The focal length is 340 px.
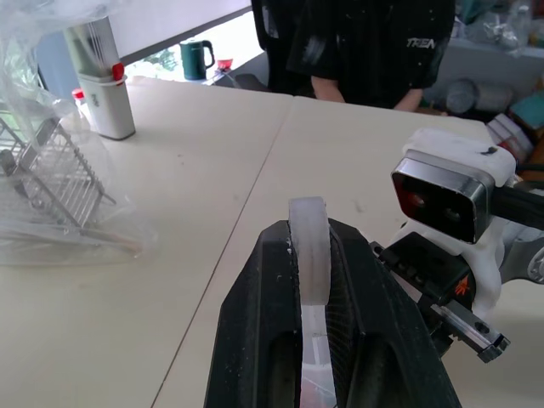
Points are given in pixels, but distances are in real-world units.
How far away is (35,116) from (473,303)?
0.356 m

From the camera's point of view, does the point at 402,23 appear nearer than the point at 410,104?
Yes

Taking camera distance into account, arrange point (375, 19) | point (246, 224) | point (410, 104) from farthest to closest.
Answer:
point (410, 104) > point (375, 19) > point (246, 224)

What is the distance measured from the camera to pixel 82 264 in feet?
1.174

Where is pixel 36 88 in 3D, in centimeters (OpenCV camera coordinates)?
(-20.9, -10.5, 29.8)

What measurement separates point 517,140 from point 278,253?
1.643 metres

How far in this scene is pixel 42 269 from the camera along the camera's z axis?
352mm

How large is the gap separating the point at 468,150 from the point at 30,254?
1.342 ft

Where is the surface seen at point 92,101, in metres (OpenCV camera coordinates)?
(-0.273, -0.160, 0.510)

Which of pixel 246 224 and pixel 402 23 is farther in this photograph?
pixel 402 23

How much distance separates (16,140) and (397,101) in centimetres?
99.9

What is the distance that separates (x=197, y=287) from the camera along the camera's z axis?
0.346 metres

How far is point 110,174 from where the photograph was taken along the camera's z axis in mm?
386

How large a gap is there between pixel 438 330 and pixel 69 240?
324 millimetres

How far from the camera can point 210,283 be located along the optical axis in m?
0.350

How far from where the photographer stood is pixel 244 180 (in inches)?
19.12

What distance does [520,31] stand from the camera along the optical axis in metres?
1.279

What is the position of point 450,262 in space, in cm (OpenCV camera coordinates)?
(9.2, 2.9, 17.1)

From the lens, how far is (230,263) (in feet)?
1.219

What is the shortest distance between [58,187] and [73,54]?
26.8 cm

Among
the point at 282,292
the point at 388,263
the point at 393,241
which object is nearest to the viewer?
the point at 282,292

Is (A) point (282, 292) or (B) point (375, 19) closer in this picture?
(A) point (282, 292)

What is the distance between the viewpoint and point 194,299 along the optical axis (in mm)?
335
